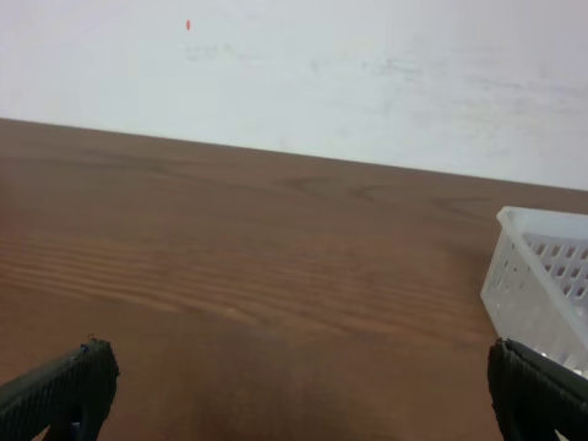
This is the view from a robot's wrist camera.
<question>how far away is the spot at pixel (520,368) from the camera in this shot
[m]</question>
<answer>Around 0.081 m.</answer>
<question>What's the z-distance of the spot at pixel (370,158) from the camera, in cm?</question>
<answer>Approximately 60.4 cm.</answer>
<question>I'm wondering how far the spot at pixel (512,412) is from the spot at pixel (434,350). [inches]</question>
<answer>Roughly 9.7 in.</answer>
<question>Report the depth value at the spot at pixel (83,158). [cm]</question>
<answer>Roughly 54.0 cm from the viewpoint.</answer>
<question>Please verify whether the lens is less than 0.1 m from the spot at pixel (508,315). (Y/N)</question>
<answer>N.</answer>
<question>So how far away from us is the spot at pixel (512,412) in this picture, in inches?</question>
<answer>I'd estimate 3.3 in.</answer>
